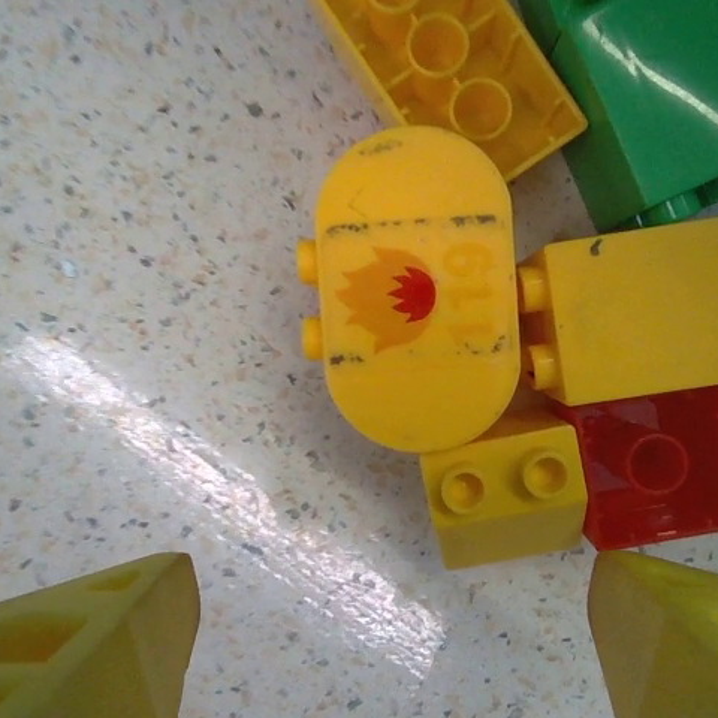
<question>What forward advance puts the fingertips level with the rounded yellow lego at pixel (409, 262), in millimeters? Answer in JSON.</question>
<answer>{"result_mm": 42}</answer>
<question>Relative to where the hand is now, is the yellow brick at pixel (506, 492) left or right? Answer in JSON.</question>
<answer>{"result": "right"}</answer>
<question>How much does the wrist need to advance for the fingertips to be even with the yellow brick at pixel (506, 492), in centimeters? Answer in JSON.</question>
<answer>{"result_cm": 2.6}</answer>
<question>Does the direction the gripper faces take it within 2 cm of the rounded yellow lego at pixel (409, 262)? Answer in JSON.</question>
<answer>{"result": false}</answer>
